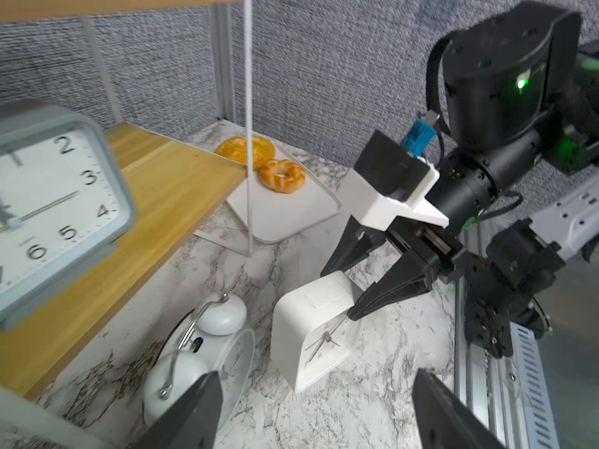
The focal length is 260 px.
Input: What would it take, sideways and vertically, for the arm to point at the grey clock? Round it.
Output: left 7 inches and up 1 inch
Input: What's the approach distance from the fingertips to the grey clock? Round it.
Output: 4 inches
